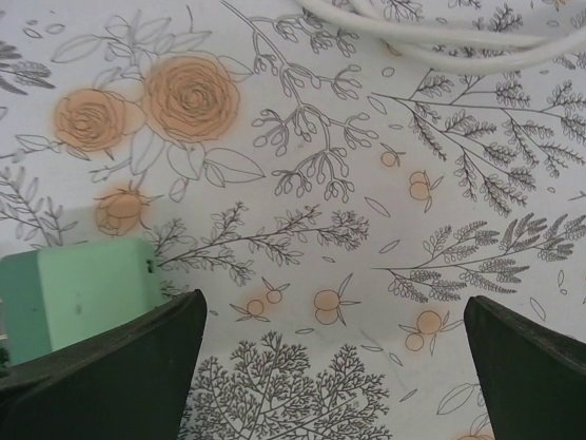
Q1. I need to know whether the mint-green block @ (79, 290) is less than 6 cm from the hand's fingertips.
A1. no

